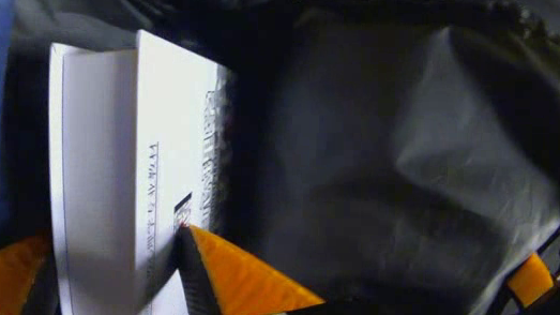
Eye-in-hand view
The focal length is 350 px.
Input: From the camera, how far is the spot at pixel (95,301)?
Output: About 0.105 meters
Input: The spot at pixel (155,163) is how far from the camera?
Output: About 0.104 meters
Input: Calculate the distance from the spot at pixel (24,152) to the white book seen at (122,197).
Output: About 0.067 meters
Input: At what distance from the camera does the white book seen at (122,197) appear?
Output: About 0.093 meters
Input: Give me the direct distance from the spot at pixel (95,301) to the spot at pixel (160,180).
Output: About 0.059 meters
Input: What's the camera depth reading for the spot at pixel (1,31)?
Output: About 0.084 meters
Input: what is distance of the spot at pixel (153,88) to the camera
Output: About 0.095 meters
Input: Range to the spot at pixel (24,152)?
Output: About 0.116 meters
